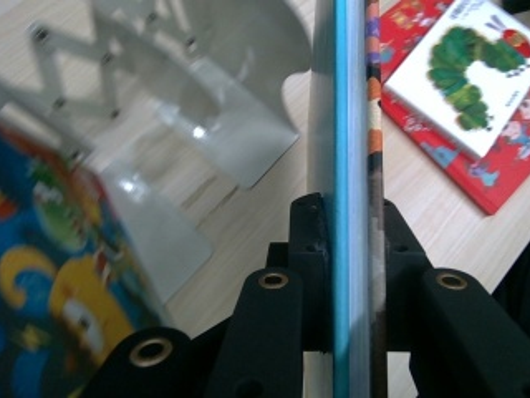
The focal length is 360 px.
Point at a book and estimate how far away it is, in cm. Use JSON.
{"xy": [462, 78], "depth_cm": 39.2}
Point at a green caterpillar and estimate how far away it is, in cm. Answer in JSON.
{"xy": [462, 47], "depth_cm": 40.2}
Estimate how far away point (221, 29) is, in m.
0.314
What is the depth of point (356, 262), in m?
0.074
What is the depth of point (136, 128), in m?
0.370
